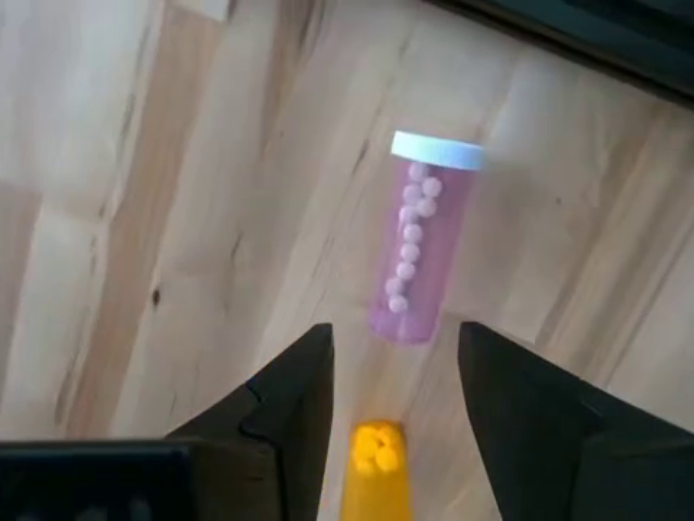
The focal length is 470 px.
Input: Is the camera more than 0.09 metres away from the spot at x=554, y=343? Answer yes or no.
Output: yes
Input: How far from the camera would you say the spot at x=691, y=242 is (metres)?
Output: Close to 0.151 metres.
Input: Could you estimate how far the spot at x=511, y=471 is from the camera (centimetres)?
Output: That's 7.8 centimetres.
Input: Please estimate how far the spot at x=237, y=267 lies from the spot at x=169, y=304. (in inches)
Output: About 1.2 inches apart.
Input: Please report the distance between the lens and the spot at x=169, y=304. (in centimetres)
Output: Maybe 17.1 centimetres.
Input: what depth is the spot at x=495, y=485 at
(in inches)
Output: Estimated at 3.4 inches.
